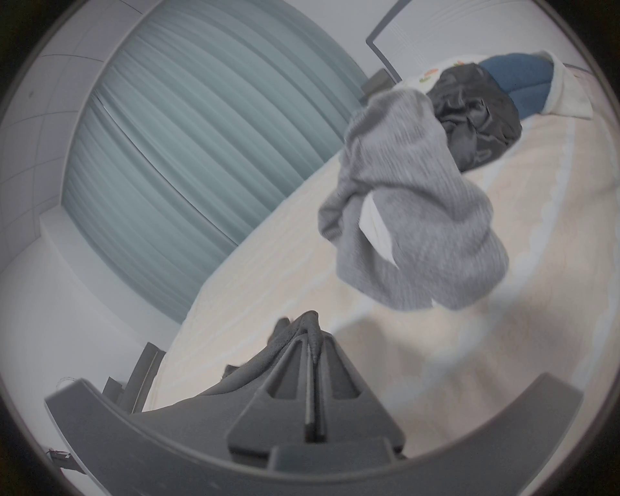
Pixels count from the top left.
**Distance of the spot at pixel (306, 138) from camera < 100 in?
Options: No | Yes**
Yes

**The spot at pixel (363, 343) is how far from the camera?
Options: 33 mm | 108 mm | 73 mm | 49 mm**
108 mm

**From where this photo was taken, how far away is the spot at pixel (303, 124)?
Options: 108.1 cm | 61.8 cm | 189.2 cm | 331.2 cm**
108.1 cm

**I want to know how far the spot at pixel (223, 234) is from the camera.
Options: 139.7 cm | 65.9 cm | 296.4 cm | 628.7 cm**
139.7 cm

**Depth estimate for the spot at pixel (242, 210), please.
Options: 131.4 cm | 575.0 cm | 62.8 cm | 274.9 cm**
131.4 cm

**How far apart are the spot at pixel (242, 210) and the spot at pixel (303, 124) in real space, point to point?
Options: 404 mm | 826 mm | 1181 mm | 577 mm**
826 mm

